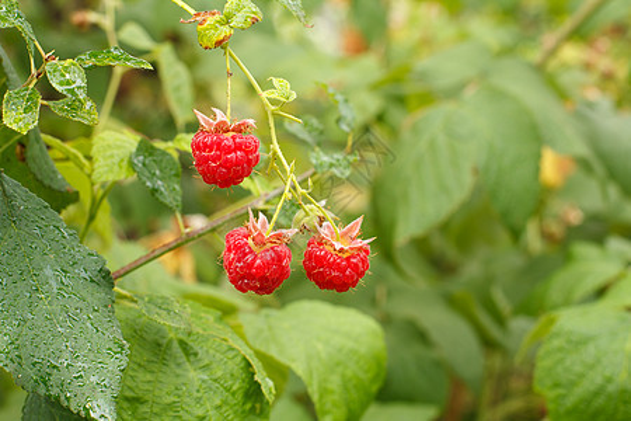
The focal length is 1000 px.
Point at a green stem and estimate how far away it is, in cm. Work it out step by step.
Location: (281, 201)
Opposite edges: (268, 235), (293, 162)
Span in pixels = √((293 − 268)² + (235 − 162)²) = 77 px
True span ≈ 2.1 cm
Distance from the camera = focal length × true span / span in pixels = 1000 × 2.1 / 77 = 27.3 cm
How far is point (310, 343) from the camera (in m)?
0.36
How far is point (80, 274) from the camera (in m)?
0.27
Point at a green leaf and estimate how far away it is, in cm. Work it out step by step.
Location: (508, 155)
Opposite edges: (492, 87), (522, 229)
Span in pixels = √((522 − 492)² + (229 − 87)²) = 145 px
True span ≈ 7.6 cm
Distance from the camera = focal length × true span / span in pixels = 1000 × 7.6 / 145 = 52.4 cm
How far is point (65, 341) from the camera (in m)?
0.25
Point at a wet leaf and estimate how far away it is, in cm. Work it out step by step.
Location: (111, 59)
Opposite edges: (75, 58), (152, 66)
Span in pixels = √((152 − 75)² + (66 − 58)²) = 77 px
True span ≈ 2.0 cm
Distance from the camera = focal length × true span / span in pixels = 1000 × 2.0 / 77 = 26.0 cm
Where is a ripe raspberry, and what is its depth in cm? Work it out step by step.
Location: (257, 257)
Opposite edges: (255, 292), (260, 214)
Span in pixels = √((260 − 255)² + (292 − 214)²) = 78 px
True span ≈ 2.2 cm
Distance from the camera = focal length × true span / span in pixels = 1000 × 2.2 / 78 = 28.2 cm
